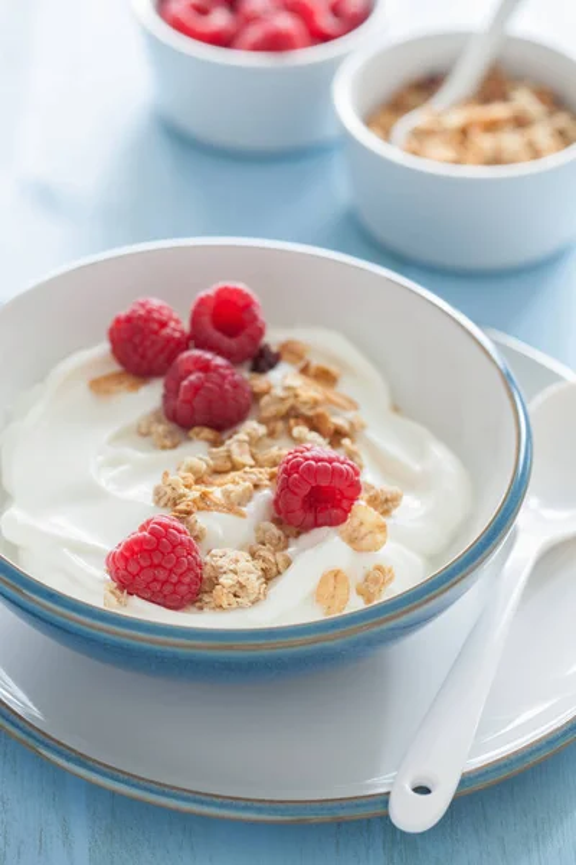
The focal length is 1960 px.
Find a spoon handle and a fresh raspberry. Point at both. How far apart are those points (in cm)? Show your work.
Spoon handle: pixel (460, 702), depth ≈ 45.0 cm
Fresh raspberry: pixel (159, 564), depth ≈ 45.8 cm
Offset in the image plane ≈ 7.6 cm
Depth offset = 45.8 − 45.0 = 0.8 cm
Distance = √(offset in the image plane² + depth offset²) = √(7.6² + 0.8²) = 7.6 cm
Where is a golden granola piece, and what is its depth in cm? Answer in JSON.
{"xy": [231, 581], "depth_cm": 46.2}
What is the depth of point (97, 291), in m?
0.557
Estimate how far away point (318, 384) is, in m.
0.539
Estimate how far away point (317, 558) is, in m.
0.473
